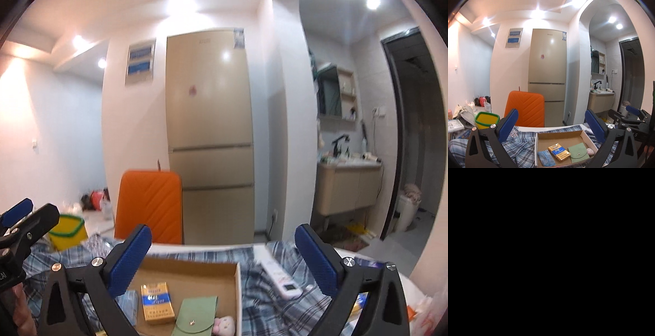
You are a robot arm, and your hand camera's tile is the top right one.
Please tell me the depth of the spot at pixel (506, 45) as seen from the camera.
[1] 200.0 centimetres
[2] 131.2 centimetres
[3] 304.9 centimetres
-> [2]
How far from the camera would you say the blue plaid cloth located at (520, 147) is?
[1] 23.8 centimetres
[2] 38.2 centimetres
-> [1]
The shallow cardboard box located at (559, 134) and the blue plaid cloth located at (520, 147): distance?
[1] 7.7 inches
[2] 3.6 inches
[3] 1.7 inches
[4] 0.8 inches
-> [1]
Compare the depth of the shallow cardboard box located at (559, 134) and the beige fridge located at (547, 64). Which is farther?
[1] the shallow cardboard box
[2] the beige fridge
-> [2]
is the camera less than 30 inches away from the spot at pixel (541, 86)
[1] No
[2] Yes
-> [1]
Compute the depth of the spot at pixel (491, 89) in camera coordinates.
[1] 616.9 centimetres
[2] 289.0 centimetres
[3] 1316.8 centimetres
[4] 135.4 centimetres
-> [4]
